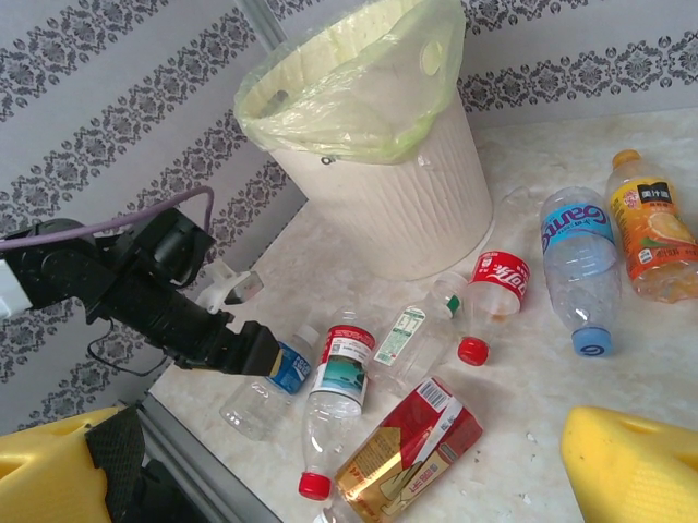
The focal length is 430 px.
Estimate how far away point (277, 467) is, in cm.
51.4
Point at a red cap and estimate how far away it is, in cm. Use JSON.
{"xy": [313, 487], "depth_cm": 42.6}
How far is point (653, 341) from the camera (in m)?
0.40
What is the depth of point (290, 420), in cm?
55.5
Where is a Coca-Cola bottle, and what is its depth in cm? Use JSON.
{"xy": [495, 291], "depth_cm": 47.0}
